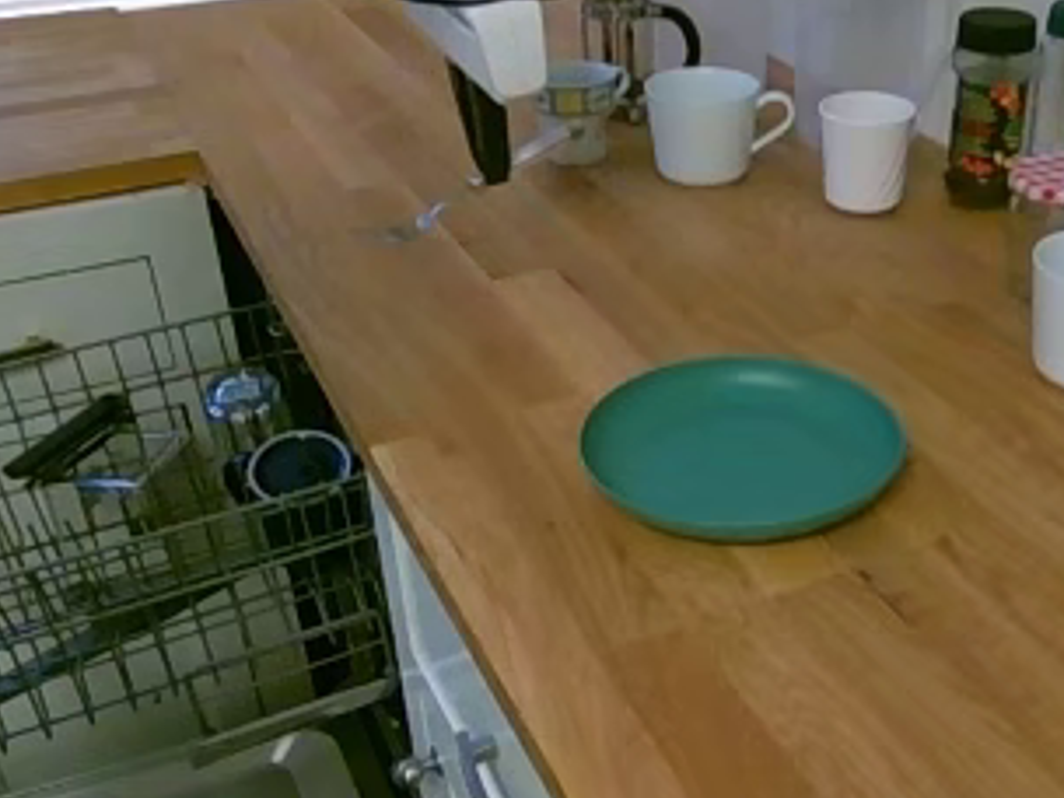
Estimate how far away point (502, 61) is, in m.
0.889
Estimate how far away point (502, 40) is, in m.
0.882
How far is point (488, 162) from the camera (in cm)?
102.2
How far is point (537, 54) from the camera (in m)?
0.898
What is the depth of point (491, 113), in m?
0.993
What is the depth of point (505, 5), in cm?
87.6
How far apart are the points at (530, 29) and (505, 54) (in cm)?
2.3
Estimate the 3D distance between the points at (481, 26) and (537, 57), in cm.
4.4
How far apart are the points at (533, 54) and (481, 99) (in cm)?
9.7
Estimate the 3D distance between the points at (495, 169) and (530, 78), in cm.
13.7
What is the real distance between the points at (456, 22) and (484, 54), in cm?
5.8
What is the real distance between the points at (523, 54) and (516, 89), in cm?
2.3
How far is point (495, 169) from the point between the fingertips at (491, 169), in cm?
1.2
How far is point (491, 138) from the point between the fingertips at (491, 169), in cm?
3.7
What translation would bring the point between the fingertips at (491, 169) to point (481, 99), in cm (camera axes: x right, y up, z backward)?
0.3, 3.7, 6.1
